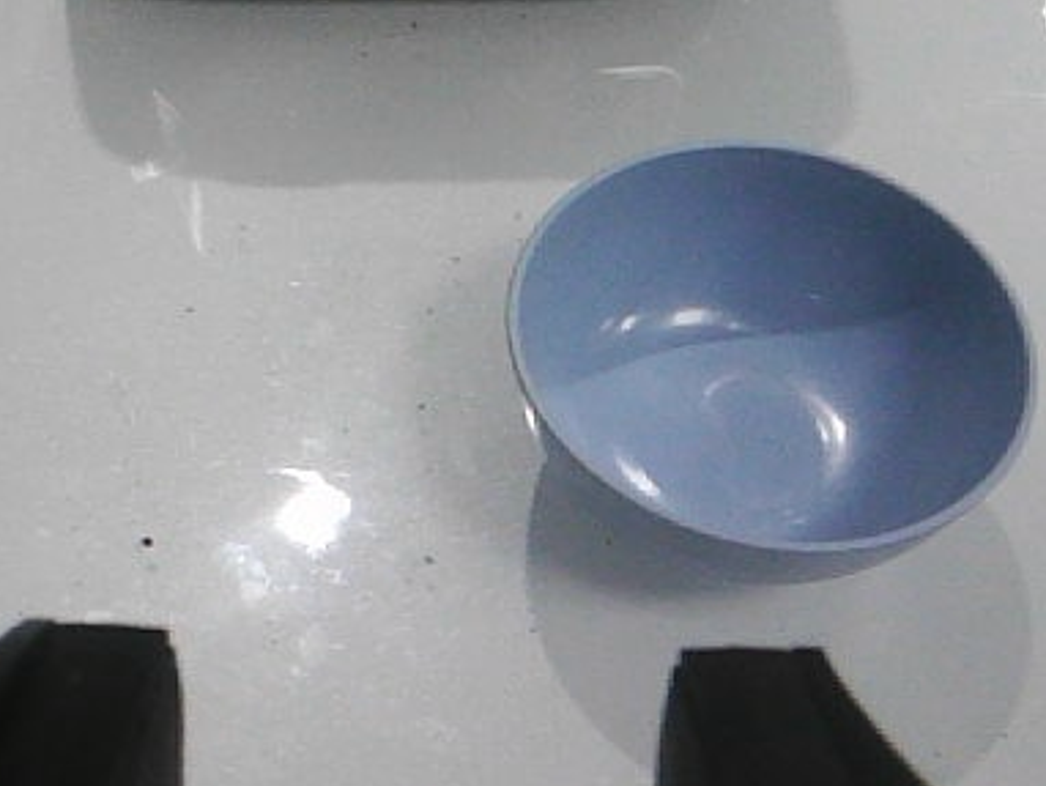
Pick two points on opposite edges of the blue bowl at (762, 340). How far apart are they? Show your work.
Physical size ≈ 13.1 cm
Opposite edges: (515, 272), (1021, 424)
Size in the image = sqrt((1021 - 515)^2 + (424 - 272)^2) = 528 px
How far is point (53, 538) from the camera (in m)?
0.371
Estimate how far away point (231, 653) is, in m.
0.352
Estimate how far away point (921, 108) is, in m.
0.478
